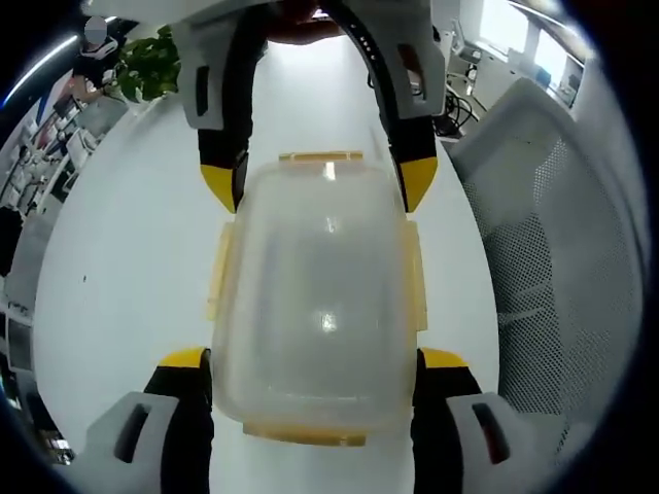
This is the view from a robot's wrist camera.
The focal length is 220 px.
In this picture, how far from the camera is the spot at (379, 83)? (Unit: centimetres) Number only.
6.7

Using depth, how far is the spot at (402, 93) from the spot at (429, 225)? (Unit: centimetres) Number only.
16.0

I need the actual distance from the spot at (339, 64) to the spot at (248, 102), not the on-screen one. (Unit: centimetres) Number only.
51.7

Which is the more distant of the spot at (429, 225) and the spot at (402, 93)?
spot at (429, 225)

